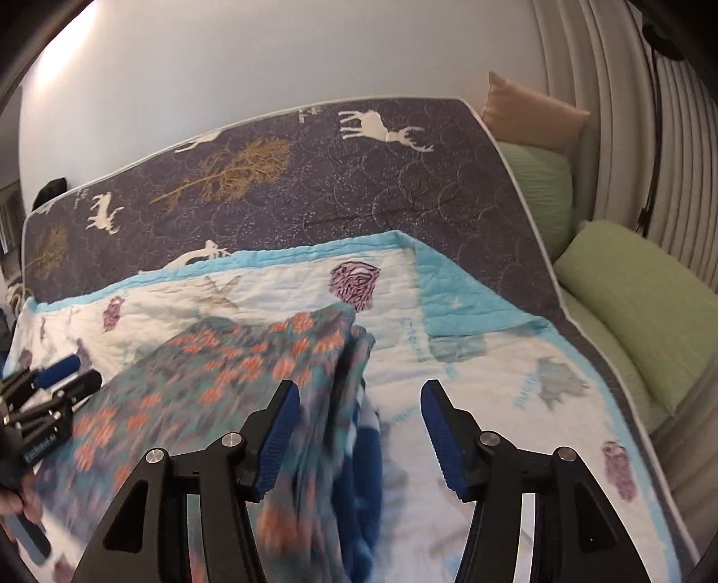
The nearer to the camera, of the spot at pixel (224, 201) and the spot at pixel (456, 289), is the spot at pixel (456, 289).
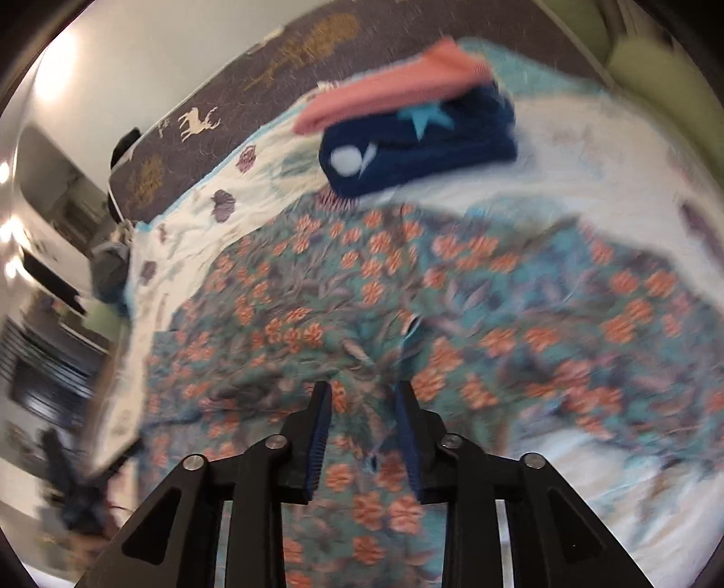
The nearer to the camera, of the spot at pixel (482, 196) and the spot at pixel (512, 398), is the spot at pixel (512, 398).
